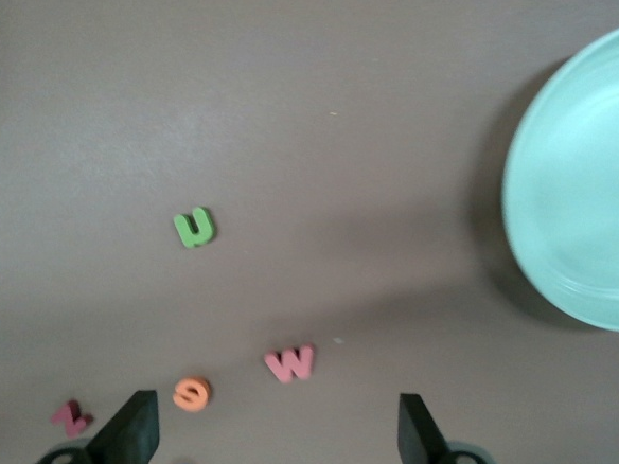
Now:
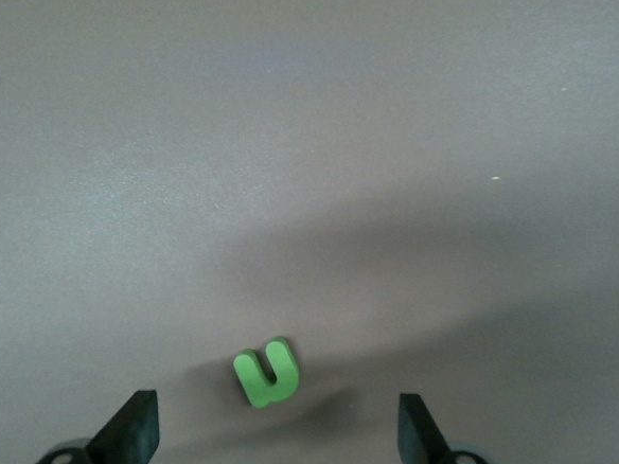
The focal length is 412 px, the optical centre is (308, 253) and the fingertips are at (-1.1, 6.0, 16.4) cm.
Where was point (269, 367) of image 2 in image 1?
[194, 223]
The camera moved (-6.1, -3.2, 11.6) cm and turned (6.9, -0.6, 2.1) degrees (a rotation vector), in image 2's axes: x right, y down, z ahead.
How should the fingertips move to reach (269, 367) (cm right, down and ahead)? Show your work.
Same point in image 1: (194, 223)
Lens distortion: small
Without the rotation = (194, 223) rotated by (-6.9, 0.6, -2.1) degrees = (199, 277)
Parallax in y = 277 − 367 = -90 px
Pixels from centre = 277 − 253 = 24 px
Depth = (focal length × move down − pixels from centre × move ahead) / parallax = (412 × (-3.2) − 24 × 11.6) / (-90) = (-1318.4 − 278.4) / (-90) = -1596.8 / (-90) = 17.7 cm
Right of the camera = (x − centre x) × depth / focal length = (269 − 308) × 17.7 / 412 = -1.7 cm
Down from the camera = (y − centre y) × depth / focal length = (367 − 253) × 17.7 / 412 = 4.9 cm
Offset = (right, down, depth) − fingertips = (-1.7, 4.9, 17.7) − (-1.1, 6.0, 16.4) = (-0.6, -1.1, 1.3) cm
Between the fingers? no
